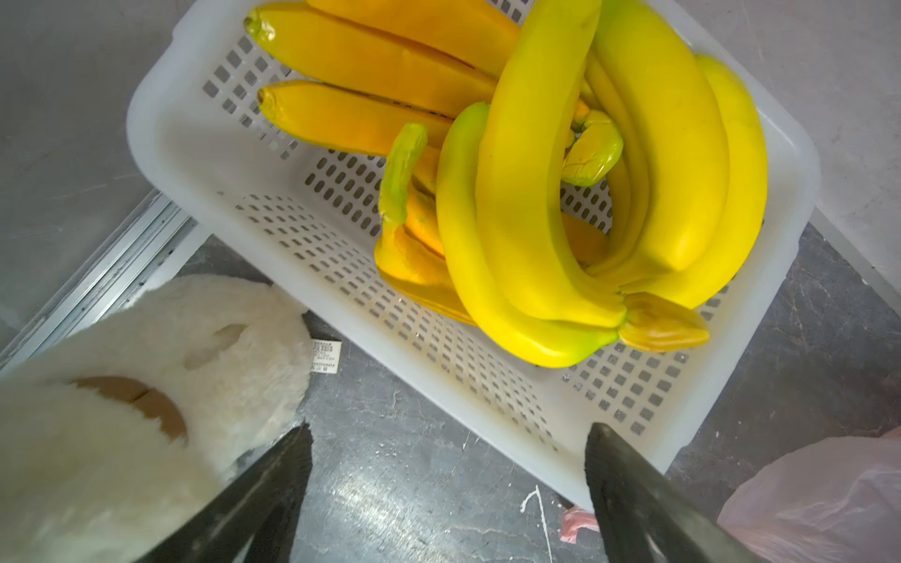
Q: how to center the jaws on the bananas at (525,195)? left or right, up or down, how much
A: right by 3.6 centimeters, then up by 4.9 centimeters
Q: tell me up or down in the wrist image to point at the basket at (272,161)
A: up
Q: Relative to the gripper, how far over to the left or right is the basket at (272,161)?
A: left by 12.4 centimeters
Q: If the hand keeps moving straight where it points, how far until the fingertips are level with the bananas at (525,195)?
A: around 8.8 centimeters
